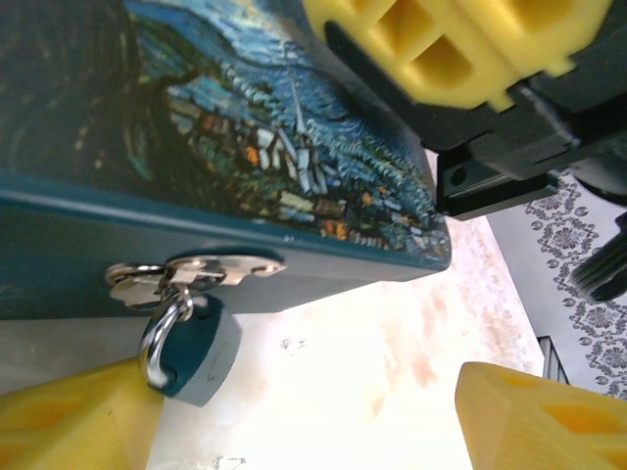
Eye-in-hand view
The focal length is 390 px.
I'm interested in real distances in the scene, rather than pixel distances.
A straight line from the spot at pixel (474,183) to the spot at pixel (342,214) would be 53 millimetres long.
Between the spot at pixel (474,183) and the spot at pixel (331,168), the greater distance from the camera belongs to the spot at pixel (474,183).
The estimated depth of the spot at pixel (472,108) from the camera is 77 millimetres.
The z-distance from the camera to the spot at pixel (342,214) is 81 millimetres.
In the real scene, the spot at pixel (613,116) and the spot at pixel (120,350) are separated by 130 millimetres, point to point.
